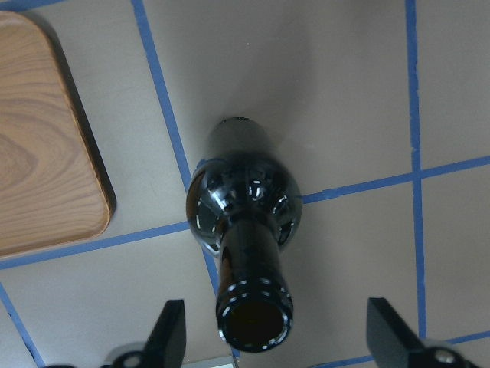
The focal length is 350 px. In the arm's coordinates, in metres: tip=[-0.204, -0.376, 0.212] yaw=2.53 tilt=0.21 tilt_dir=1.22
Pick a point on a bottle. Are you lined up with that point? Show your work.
Bottle: pixel (243, 205)
Spot straight below the gripper: (248, 175)
Gap right in the image ≈ -0.011 m
Gap up in the image ≈ 0.034 m (as if seen from straight overhead; perspective puts the point's pixel below the landing spot)
Image right, in the arm's axes = (cos(yaw), sin(yaw)) = (cos(2.53), sin(2.53)) = (-0.819, 0.574)
Image up, in the arm's axes = (-sin(yaw), cos(yaw)) = (-0.574, -0.819)
Move = gap right * image right + gap up * image up = -0.011 * (-0.819, 0.574) + 0.034 * (-0.574, -0.819) = (-0.011, -0.034) m
Target = tip + move = (-0.204, -0.376) + (-0.011, -0.034) = (-0.215, -0.410) m
Distance to move = sqrt((-0.011)^2 + (-0.034)^2) = 0.036 m
Lined up (within 0.02 m)? 0.036 >= 0.02, so no
